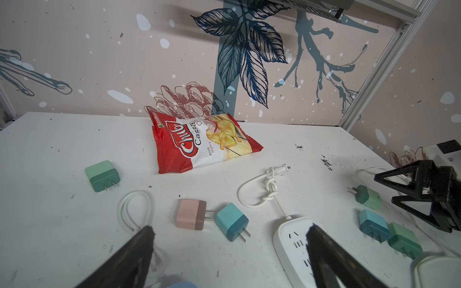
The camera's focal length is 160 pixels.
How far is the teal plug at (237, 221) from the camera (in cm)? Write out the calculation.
Real span ≈ 4.5 cm
Edge pixels: (223, 233), (245, 216)
Span in the image = √((245 − 223)² + (233 − 216)²) = 28 px
Depth = focal length × real span / span in the image = 160 × 4.5 / 28 = 25.7 cm
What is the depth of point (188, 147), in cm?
36.8
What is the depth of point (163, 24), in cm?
42.1
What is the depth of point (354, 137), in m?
0.696
